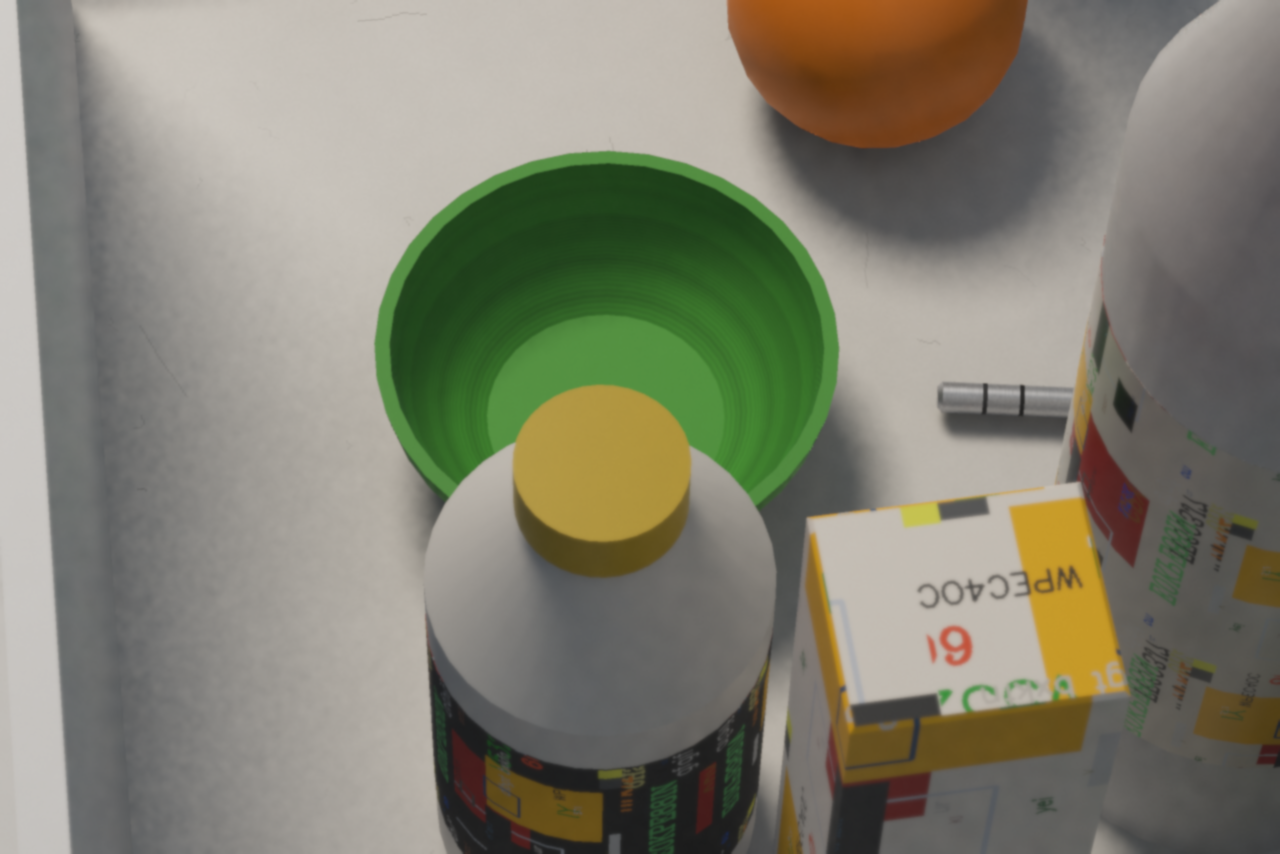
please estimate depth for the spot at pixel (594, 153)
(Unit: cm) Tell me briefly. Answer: Approximately 89.3 centimetres.
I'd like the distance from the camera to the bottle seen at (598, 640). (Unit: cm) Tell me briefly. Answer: About 75.2 centimetres.
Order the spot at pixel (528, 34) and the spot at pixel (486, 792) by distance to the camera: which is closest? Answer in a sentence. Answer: The nearer one is the spot at pixel (486, 792).
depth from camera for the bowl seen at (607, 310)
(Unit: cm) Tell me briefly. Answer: Roughly 90.7 centimetres from the viewpoint.
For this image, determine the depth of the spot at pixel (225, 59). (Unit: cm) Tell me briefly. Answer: 94.2 centimetres, roughly.
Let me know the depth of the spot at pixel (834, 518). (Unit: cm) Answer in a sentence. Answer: I'd estimate 68.6 centimetres.
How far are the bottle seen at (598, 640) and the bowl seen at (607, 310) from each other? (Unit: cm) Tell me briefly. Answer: 16.6 centimetres
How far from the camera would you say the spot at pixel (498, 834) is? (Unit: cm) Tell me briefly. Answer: Estimated at 81.0 centimetres.
